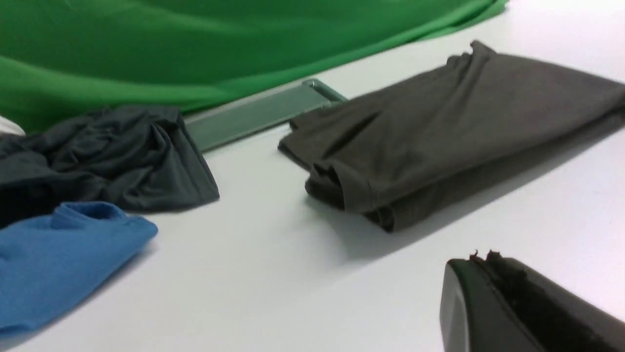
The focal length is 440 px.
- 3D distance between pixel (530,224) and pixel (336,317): 0.176 m.
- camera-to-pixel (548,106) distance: 0.445 m.
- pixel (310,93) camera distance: 0.612 m.
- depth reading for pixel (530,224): 0.358 m.
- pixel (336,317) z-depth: 0.312 m.
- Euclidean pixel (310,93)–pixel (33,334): 0.419 m.
